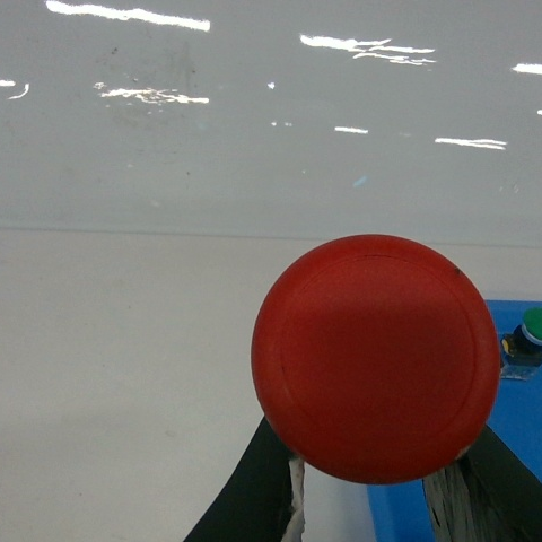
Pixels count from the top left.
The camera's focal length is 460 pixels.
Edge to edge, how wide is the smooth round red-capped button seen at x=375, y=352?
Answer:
approximately 3.7 cm
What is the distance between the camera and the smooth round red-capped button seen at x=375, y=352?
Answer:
approximately 6.6 cm
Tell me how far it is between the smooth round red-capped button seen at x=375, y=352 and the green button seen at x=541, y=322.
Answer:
approximately 41.1 cm
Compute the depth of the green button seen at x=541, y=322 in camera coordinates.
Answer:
approximately 42.7 cm
